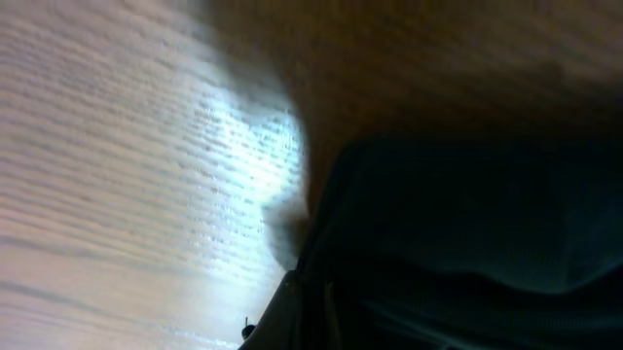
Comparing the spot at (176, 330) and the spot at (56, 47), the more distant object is the spot at (176, 330).
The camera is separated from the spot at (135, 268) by fourteen centimetres.
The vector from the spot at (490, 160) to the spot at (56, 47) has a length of eleven centimetres.
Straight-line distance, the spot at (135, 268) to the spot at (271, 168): nine centimetres.
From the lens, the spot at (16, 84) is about eight centimetres away.
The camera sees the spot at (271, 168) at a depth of ten centimetres.
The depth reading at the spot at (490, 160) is eight centimetres.
